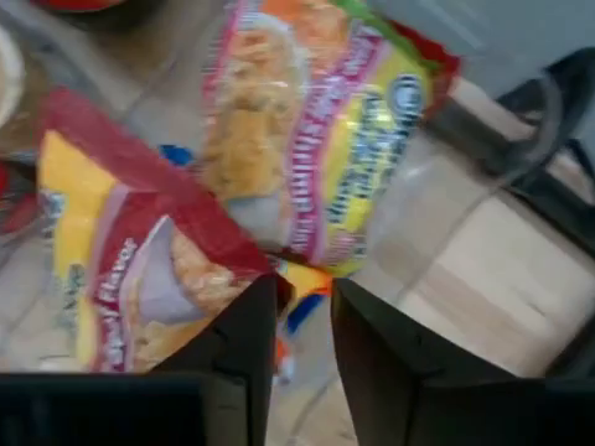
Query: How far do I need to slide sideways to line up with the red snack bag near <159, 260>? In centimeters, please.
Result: left by 4.8 centimetres
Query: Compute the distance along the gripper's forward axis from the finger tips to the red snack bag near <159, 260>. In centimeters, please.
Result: 2.9 centimetres
